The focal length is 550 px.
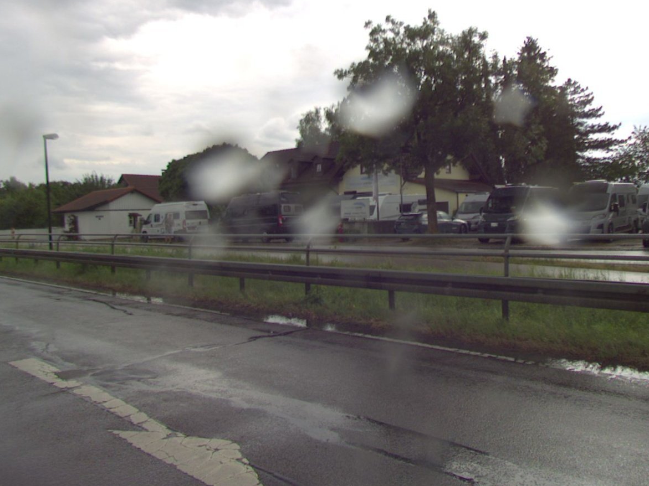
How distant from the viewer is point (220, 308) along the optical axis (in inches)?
421

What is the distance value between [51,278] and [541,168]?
42743 mm

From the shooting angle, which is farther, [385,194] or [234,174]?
[234,174]

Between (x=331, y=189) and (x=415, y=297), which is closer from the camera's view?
(x=415, y=297)

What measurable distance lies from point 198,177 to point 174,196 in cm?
230

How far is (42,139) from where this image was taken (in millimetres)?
24486

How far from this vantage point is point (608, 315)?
7545mm

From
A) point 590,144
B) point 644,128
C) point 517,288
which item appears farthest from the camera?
point 590,144

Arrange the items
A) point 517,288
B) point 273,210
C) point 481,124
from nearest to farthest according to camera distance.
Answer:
point 517,288, point 481,124, point 273,210

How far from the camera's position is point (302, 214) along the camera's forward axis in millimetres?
31170

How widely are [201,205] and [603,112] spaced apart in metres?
48.8

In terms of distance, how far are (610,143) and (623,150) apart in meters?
2.40

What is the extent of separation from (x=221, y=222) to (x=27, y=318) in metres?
23.9

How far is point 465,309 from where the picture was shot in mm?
9166

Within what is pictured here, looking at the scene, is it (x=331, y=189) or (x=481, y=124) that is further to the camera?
(x=331, y=189)

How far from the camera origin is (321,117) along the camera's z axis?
75617 mm

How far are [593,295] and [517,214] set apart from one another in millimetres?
17521

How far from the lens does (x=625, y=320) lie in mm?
7396

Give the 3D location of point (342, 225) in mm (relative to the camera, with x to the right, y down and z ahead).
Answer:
(1016, -990, 30473)

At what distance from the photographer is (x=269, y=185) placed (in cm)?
4536

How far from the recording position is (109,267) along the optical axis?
610 inches

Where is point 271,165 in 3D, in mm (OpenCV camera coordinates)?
(-5040, -7275, 53005)

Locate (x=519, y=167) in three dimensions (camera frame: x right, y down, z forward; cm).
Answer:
(1802, -677, 4982)
